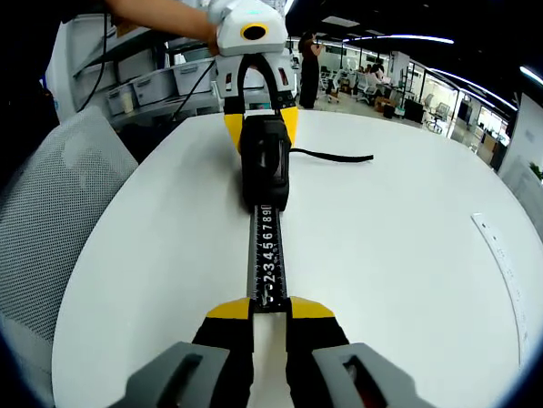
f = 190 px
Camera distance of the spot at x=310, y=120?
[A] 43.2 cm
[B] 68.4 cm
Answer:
A
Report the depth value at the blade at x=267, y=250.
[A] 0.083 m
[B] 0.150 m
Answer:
B
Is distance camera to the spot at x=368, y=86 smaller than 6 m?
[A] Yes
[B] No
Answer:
A
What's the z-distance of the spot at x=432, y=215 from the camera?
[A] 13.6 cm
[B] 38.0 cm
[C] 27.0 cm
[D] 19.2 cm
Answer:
D
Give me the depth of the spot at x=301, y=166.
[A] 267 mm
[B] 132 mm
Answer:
A
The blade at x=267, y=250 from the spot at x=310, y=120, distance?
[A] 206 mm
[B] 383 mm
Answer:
B
